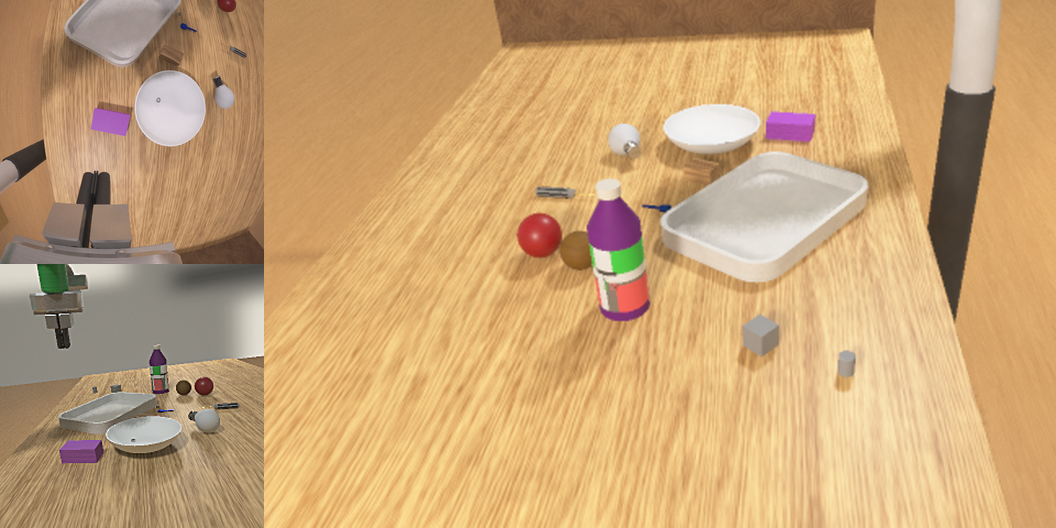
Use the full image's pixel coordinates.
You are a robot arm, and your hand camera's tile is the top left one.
the bowl offset left or right of the gripper	16.1 cm to the right
the bulb offset left or right of the gripper	28.5 cm to the right
the tray offset left or right of the gripper	3.0 cm to the right
the key offset left or right of the gripper	21.5 cm to the right
